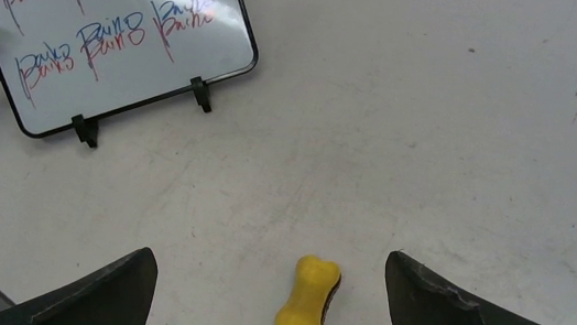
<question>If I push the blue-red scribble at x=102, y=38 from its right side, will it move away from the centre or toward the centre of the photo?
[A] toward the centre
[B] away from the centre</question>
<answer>B</answer>
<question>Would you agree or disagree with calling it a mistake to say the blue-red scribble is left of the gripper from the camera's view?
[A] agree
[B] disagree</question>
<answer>B</answer>
